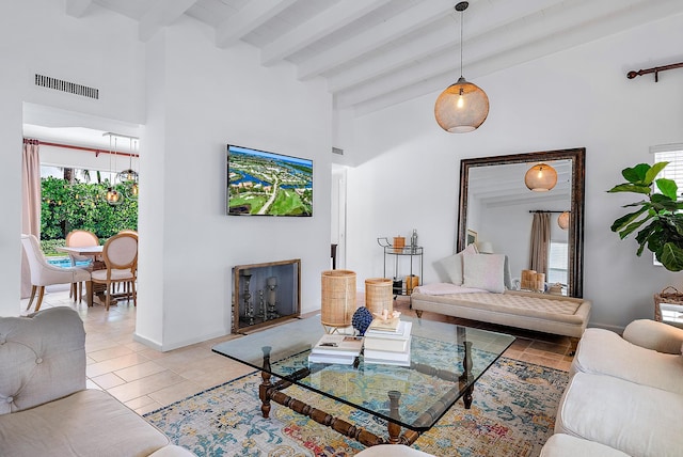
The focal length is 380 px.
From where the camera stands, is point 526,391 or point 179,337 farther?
point 179,337

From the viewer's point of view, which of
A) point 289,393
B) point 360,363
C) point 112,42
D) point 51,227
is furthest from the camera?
point 51,227

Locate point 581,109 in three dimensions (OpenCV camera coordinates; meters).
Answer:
(2.78, -1.38, 4.40)

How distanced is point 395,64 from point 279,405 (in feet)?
12.5

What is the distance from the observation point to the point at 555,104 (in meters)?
4.57

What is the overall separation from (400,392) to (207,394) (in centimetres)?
152

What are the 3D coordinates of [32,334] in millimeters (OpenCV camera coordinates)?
(-1327, 456, 1628)

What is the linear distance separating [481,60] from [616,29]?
1.37 metres

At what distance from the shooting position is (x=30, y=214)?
19.5 feet

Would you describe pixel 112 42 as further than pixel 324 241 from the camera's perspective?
No

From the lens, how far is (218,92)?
3.87 m

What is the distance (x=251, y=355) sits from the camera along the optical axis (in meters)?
2.20

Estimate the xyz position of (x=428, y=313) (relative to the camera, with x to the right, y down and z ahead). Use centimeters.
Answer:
(115, 112, 500)

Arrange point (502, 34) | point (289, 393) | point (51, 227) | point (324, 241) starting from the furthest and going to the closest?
point (51, 227) → point (324, 241) → point (502, 34) → point (289, 393)

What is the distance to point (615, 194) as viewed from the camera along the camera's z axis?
4188mm

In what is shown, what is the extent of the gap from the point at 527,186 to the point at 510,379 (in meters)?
2.59

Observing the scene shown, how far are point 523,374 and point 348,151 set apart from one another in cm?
426

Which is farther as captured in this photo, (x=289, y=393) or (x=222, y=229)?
(x=222, y=229)

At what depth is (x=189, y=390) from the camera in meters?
2.68

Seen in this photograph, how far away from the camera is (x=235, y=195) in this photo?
3938 mm

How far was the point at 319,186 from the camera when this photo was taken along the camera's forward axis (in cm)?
503

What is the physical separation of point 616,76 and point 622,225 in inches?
71.0

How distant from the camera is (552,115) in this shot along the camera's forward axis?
4.59m
